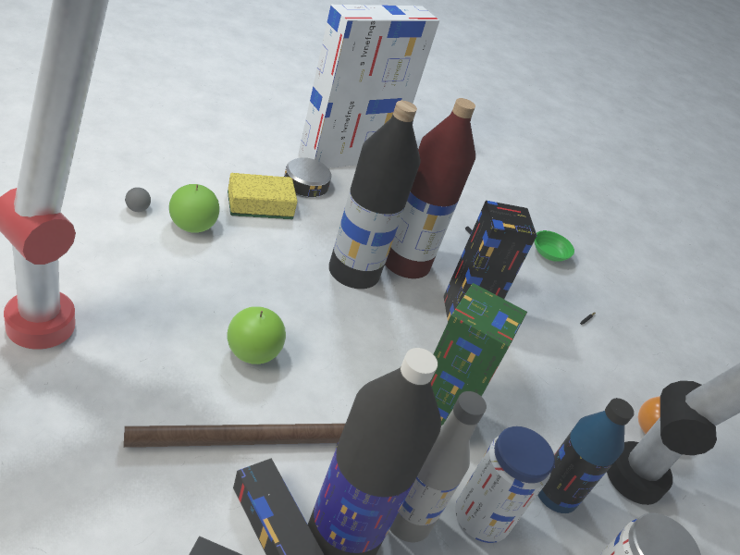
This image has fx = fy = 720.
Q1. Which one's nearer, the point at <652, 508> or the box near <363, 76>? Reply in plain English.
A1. The point at <652, 508> is closest.

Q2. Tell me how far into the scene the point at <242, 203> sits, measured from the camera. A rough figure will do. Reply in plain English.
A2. 48 inches or so.

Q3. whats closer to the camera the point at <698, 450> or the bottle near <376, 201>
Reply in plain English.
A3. the point at <698, 450>

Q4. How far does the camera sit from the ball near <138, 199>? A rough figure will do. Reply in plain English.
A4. 45 inches.

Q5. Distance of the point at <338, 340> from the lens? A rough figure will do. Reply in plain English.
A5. I'd say 42 inches.

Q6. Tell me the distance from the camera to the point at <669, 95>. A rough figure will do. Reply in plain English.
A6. The point at <669, 95> sits about 85 inches away.

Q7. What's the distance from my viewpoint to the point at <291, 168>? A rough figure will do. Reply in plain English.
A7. 52 inches from the camera.

